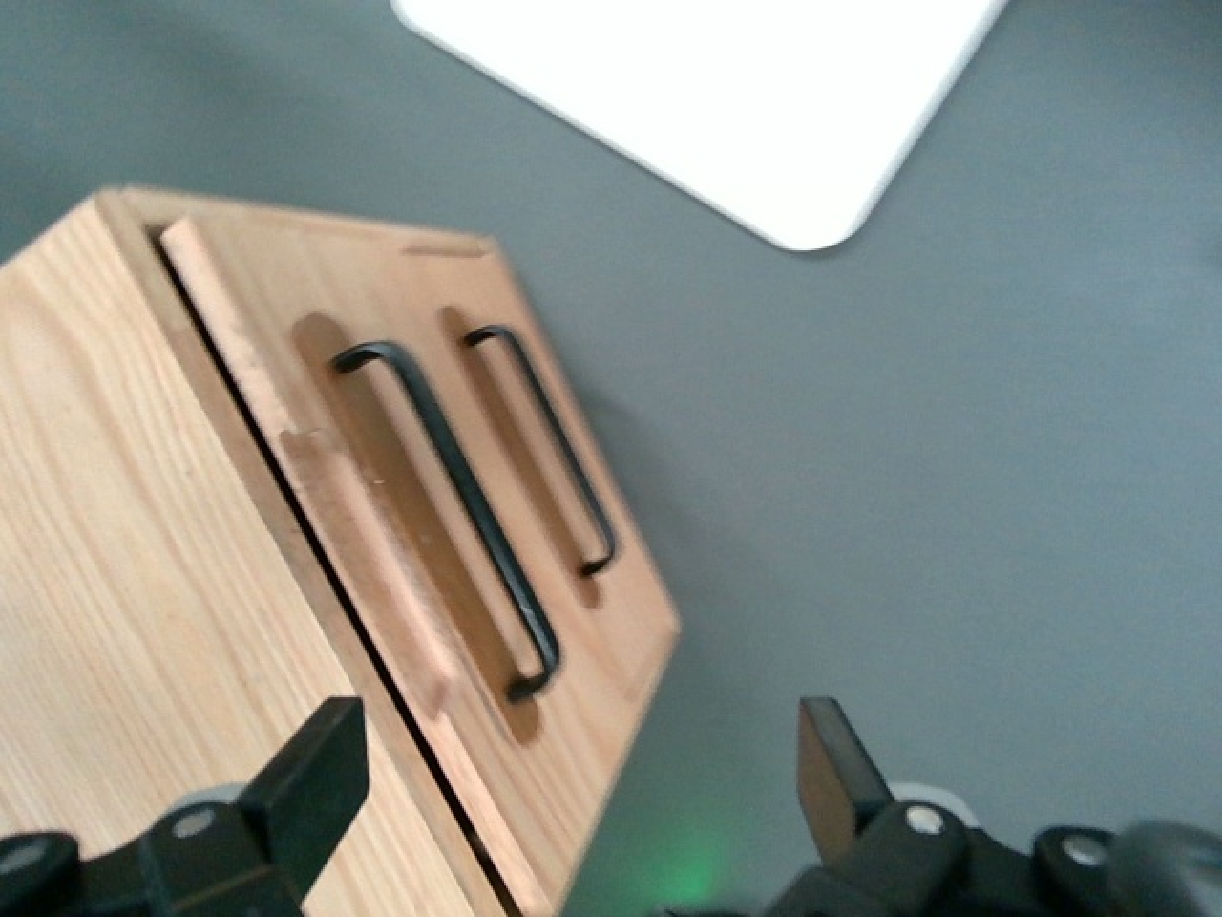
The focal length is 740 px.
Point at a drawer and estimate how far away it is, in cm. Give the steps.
Pixel: (443, 469)
Opposite edges: (314, 220), (610, 786)
Size in pixels = sqrt((610 - 314)^2 + (786 - 220)^2) = 639 px
Actual size ≈ 31.7 cm
Distance = focal length * actual size / size in pixels = 740 * 31.7 / 639 = 36.7 cm
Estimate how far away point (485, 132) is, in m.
0.55
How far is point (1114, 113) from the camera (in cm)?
44.5
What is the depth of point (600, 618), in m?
0.46
